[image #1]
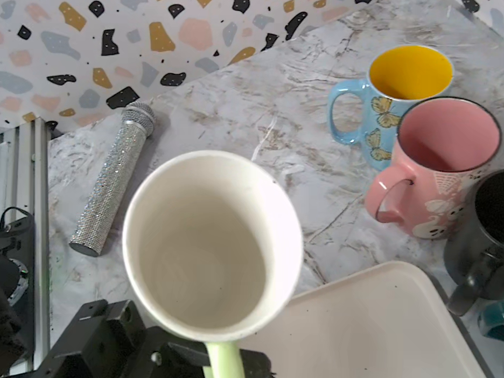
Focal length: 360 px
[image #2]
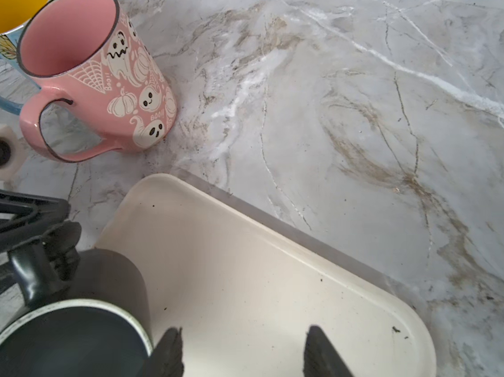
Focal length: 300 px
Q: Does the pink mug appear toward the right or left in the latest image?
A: Left.
